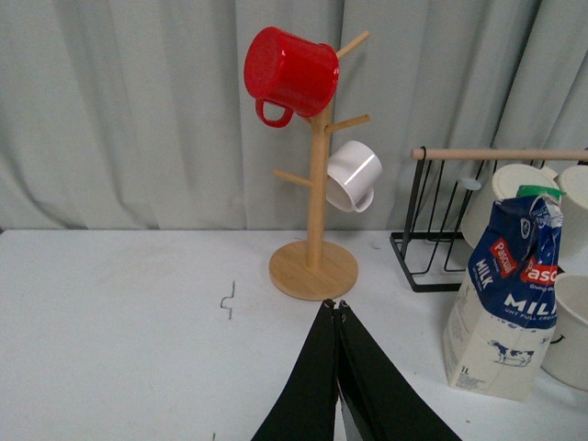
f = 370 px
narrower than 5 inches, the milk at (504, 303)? yep
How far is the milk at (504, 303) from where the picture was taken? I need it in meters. 0.294 meters
